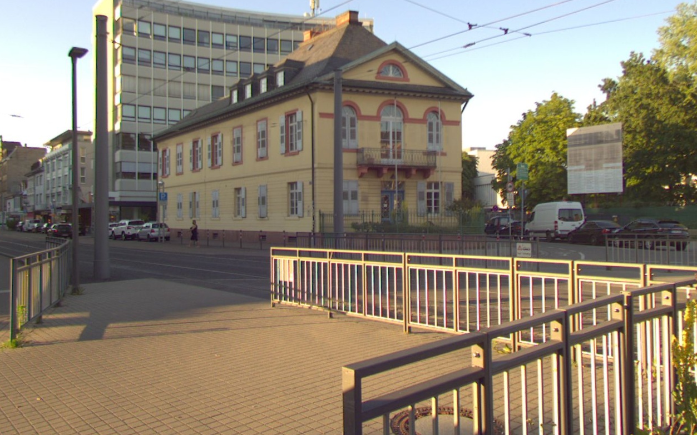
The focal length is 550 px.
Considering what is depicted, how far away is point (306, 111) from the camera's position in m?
31.7

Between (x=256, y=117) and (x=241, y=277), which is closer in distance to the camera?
(x=241, y=277)

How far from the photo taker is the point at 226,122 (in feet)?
130

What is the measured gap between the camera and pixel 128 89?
61606 millimetres

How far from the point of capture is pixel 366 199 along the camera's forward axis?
3202 cm

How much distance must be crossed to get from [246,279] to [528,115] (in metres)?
68.3

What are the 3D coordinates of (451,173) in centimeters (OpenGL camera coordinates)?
(623, 265, -3411)

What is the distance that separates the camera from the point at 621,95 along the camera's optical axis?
182 ft

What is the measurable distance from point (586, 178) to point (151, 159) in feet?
151

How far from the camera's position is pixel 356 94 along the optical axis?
1248 inches

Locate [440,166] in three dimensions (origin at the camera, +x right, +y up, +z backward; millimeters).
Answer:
(5550, 3044, -33909)

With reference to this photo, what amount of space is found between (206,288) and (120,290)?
1.70m

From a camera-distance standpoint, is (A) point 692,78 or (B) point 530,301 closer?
(B) point 530,301

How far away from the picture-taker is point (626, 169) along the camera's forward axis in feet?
182

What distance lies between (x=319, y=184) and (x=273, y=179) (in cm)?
481

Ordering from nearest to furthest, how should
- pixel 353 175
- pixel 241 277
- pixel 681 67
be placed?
pixel 241 277, pixel 353 175, pixel 681 67

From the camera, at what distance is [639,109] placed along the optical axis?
178ft

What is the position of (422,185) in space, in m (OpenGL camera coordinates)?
(4.39, 1.87, -33.37)

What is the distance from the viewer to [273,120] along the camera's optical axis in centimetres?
3460

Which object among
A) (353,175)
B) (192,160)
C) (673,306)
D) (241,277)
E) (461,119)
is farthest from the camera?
(192,160)

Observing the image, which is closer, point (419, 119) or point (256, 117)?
point (419, 119)

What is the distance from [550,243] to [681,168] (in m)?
22.5

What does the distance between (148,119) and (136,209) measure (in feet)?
33.6
